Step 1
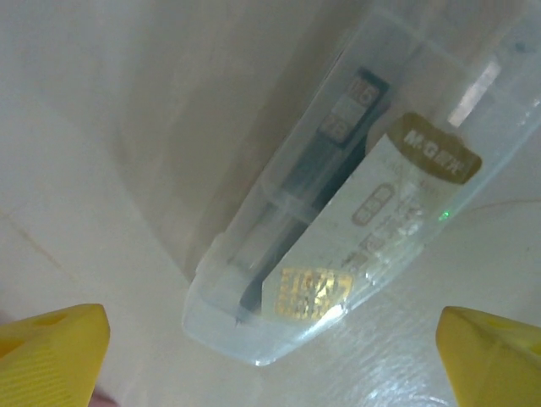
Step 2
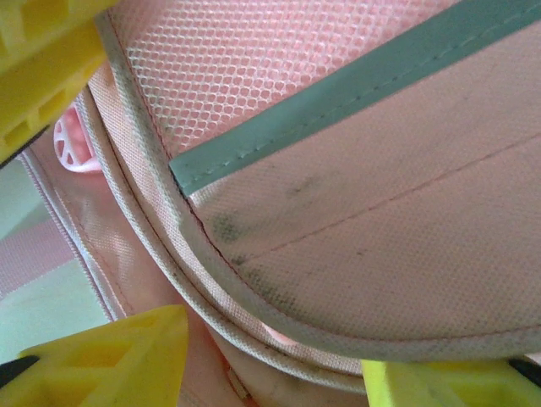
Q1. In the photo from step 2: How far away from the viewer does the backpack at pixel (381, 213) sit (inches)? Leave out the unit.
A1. 2.9

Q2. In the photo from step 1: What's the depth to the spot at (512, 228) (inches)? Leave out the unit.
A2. 3.7

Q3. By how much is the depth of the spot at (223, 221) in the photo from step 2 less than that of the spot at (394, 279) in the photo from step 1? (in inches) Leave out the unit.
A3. 1.3

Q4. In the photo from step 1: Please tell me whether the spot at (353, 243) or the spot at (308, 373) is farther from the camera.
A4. spot at (308, 373)

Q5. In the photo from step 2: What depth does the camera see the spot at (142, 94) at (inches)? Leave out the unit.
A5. 3.0

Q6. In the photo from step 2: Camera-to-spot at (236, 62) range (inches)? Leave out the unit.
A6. 2.9

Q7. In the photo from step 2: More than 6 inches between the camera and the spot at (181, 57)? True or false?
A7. false

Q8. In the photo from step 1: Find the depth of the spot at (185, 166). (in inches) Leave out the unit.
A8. 4.0

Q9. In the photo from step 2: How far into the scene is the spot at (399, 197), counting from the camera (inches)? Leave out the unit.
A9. 2.8

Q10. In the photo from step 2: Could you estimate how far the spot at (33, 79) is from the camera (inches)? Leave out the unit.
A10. 2.8

